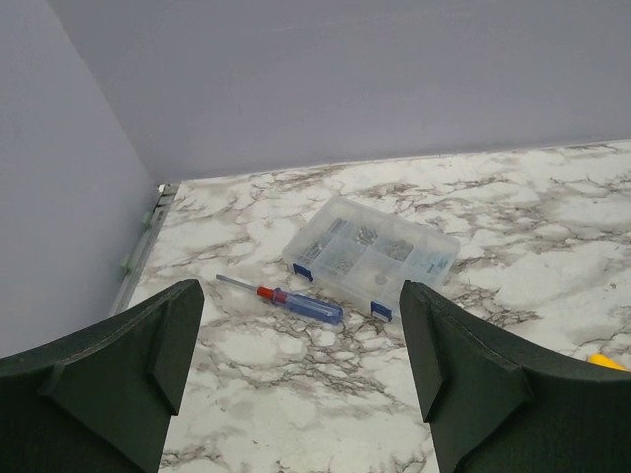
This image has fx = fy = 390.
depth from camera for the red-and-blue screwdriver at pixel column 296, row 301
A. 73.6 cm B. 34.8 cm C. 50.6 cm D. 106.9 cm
C. 50.6 cm

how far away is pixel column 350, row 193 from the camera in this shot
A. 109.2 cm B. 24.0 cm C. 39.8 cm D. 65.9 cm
D. 65.9 cm

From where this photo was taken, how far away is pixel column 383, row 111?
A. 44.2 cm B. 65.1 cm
B. 65.1 cm

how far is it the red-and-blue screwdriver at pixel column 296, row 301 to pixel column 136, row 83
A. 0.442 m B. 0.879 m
A. 0.442 m

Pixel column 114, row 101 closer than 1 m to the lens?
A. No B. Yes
B. Yes

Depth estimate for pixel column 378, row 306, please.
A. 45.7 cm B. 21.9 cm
A. 45.7 cm

